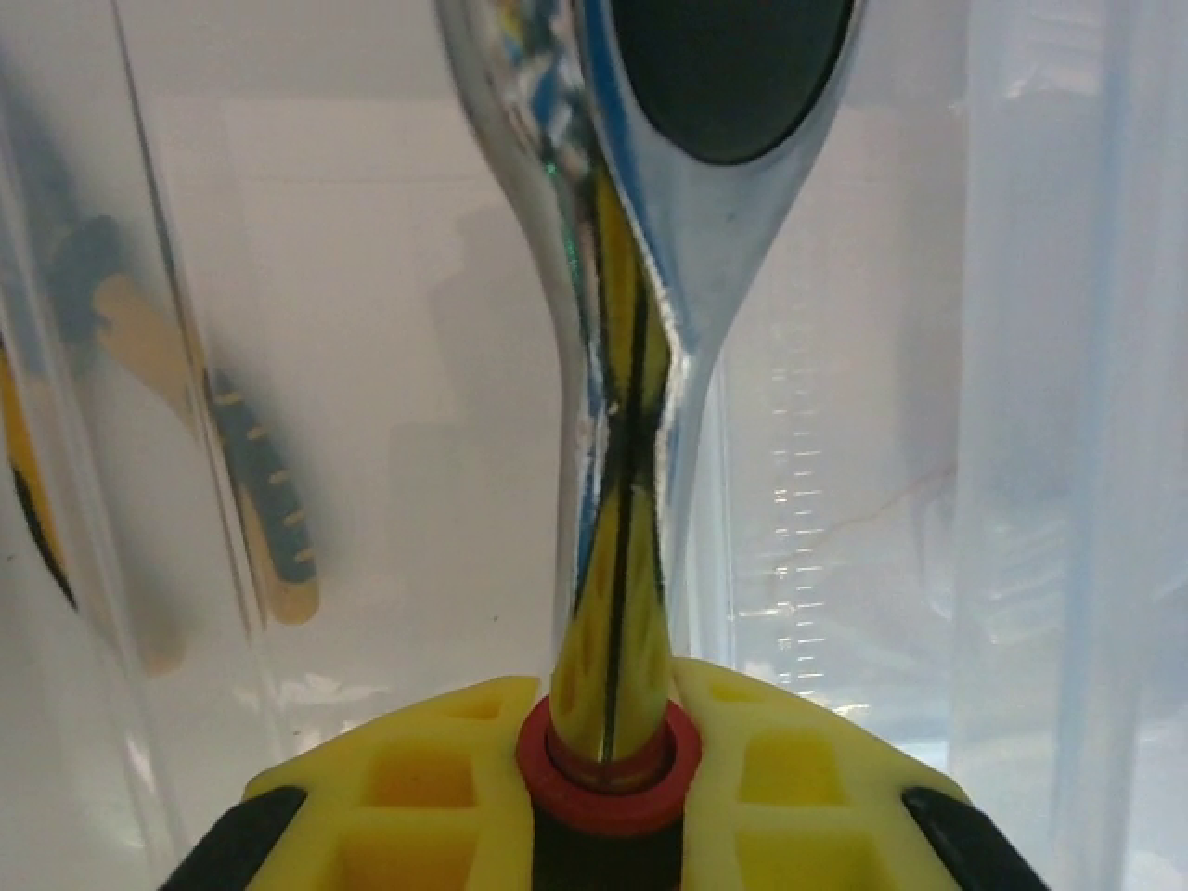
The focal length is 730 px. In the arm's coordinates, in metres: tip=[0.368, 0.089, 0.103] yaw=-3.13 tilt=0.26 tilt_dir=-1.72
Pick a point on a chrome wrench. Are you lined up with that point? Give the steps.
Chrome wrench: at (622, 464)
Spot straight below the gripper: (600, 706)
Gap right in the picture ≈ 0.000 m
Gap up in the picture ≈ 0.038 m
Picture right, in the arm's axes = (cos(yaw), sin(yaw)) = (cos(-3.13), sin(-3.13)) = (-1.000, -0.012)
Picture up, in the arm's axes = (-sin(yaw), cos(yaw)) = (0.012, -1.000)
Move = gap right × picture right + gap up × picture up = 0.000 × (-1.000, -0.012) + 0.038 × (0.012, -1.000) = (0.000, -0.038) m
Goal = tip + move = (0.368, 0.089) + (0.000, -0.038) = (0.368, 0.051) m
Length of the move = √(0.000² + (-0.038)²) = 0.038 m
Lined up (within 0.02 m)? 0.038 ≥ 0.02, so no
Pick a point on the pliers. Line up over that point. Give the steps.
Pliers: at (260, 511)
Spot straight below the gripper: (600, 706)
Gap right in the picture ≈ -0.076 m
Gap up in the picture ≈ 0.002 m
Picture right, in the arm's axes = (cos(yaw), sin(yaw)) = (cos(-3.13), sin(-3.13)) = (-1.000, -0.012)
Picture up, in the arm's axes = (-sin(yaw), cos(yaw)) = (0.012, -1.000)
Move = gap right × picture right + gap up × picture up = -0.076 × (-1.000, -0.012) + 0.002 × (0.012, -1.000) = (0.076, -0.001) m
Goal = tip + move = (0.368, 0.089) + (0.076, -0.001) = (0.444, 0.088) m
Length of the move = √(0.076² + (-0.001)²) = 0.076 m
Already lined up (within 0.02 m)? 0.076 ≥ 0.02, so no
